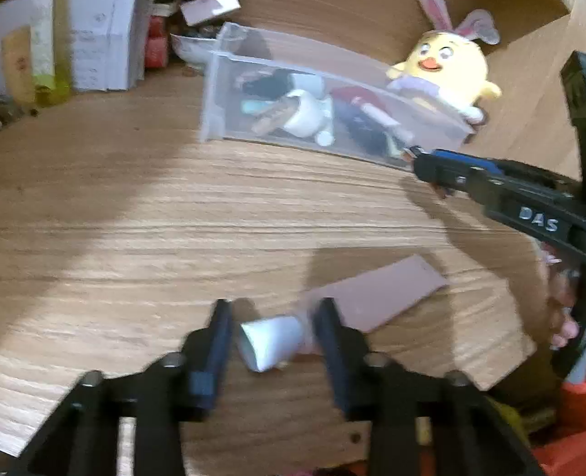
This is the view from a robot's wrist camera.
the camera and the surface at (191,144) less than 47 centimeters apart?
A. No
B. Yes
B.
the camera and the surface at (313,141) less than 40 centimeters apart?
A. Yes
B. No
A.
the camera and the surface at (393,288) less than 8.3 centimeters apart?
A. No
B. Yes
A.
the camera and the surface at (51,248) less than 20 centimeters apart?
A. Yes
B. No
A.
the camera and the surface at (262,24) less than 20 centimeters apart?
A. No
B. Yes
A.
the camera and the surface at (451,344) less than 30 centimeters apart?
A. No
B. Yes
B.
